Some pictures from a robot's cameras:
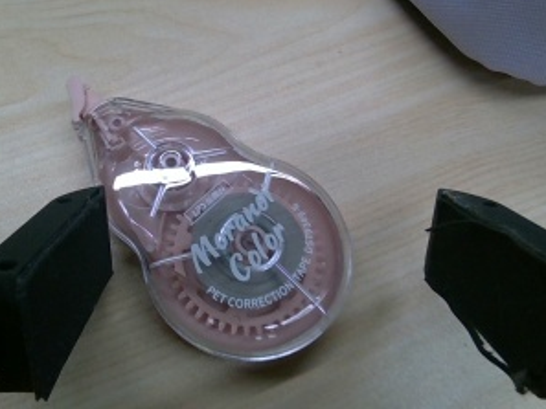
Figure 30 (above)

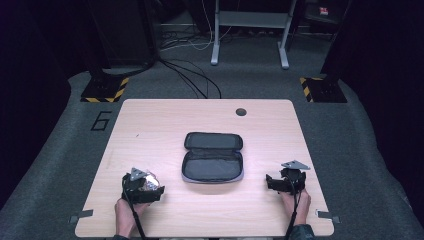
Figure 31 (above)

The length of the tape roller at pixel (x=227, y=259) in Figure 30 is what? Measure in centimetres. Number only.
7.6
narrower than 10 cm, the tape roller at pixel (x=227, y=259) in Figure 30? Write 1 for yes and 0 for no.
1
